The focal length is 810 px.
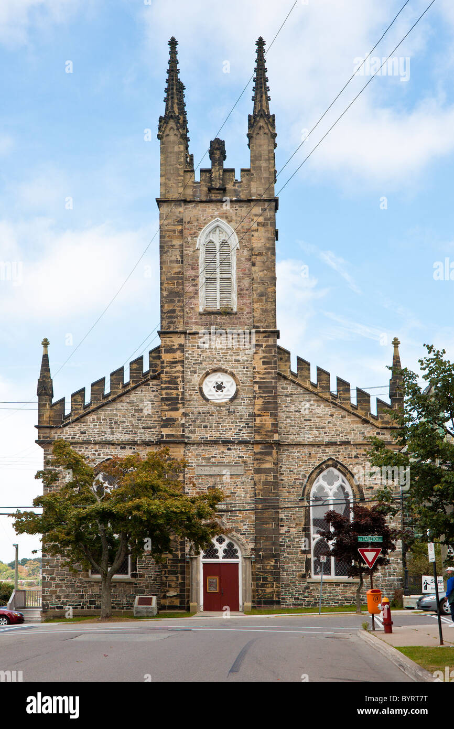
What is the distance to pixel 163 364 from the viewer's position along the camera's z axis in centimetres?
3319

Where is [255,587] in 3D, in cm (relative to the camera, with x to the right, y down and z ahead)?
(110, 858, 3116)

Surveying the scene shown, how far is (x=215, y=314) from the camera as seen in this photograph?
33.6m

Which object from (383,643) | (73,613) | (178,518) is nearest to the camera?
(383,643)

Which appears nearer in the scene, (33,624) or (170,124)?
(33,624)

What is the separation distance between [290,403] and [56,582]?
38.6 feet

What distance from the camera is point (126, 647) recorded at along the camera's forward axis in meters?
15.7

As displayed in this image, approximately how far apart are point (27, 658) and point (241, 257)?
22.8m

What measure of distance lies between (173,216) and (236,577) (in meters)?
15.0

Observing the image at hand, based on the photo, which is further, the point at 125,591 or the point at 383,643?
the point at 125,591

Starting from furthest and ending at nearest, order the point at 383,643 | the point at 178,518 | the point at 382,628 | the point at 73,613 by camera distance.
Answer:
1. the point at 73,613
2. the point at 178,518
3. the point at 382,628
4. the point at 383,643

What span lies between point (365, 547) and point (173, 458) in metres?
8.15

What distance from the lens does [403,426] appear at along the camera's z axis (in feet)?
51.6

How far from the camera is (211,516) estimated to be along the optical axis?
27.6 metres

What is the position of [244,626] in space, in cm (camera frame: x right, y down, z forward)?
(51, 762, 2347)

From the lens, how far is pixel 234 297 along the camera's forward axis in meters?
33.8

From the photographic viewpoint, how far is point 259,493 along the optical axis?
105 ft

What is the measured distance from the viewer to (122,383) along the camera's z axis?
33.6m

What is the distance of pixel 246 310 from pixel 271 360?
241cm

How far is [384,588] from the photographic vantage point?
3231 centimetres

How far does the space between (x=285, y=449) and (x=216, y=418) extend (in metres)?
3.11

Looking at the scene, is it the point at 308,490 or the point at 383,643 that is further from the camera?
the point at 308,490
